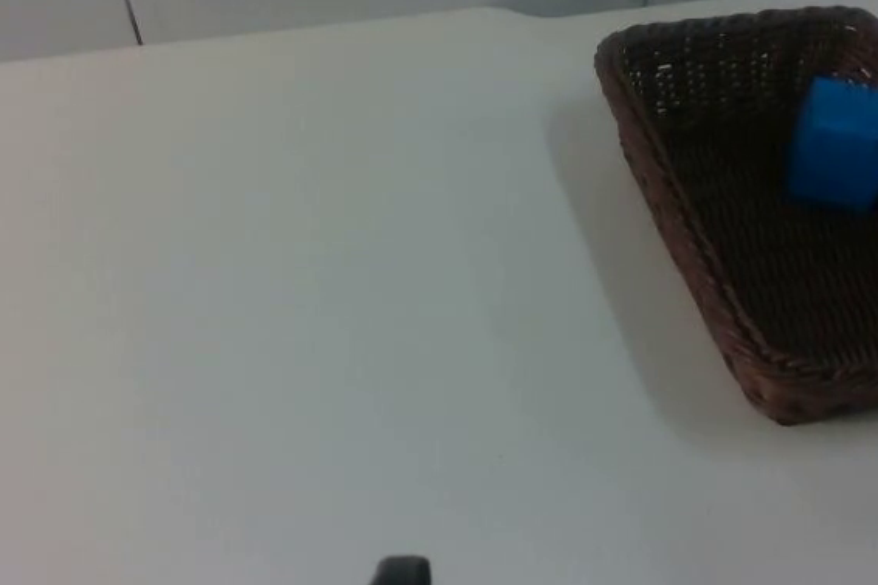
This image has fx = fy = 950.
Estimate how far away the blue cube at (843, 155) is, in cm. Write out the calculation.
True span ≈ 6.9 cm
Edges: (834, 205), (858, 85)
Apparent span = √((858 - 834)² + (205 - 85)²) = 122 px
Distance from the camera = focal length × true span / apparent span = 950 × 6.9 / 122 = 53.7 cm
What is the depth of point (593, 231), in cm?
58.0
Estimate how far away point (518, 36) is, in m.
0.723
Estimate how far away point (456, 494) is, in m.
0.460
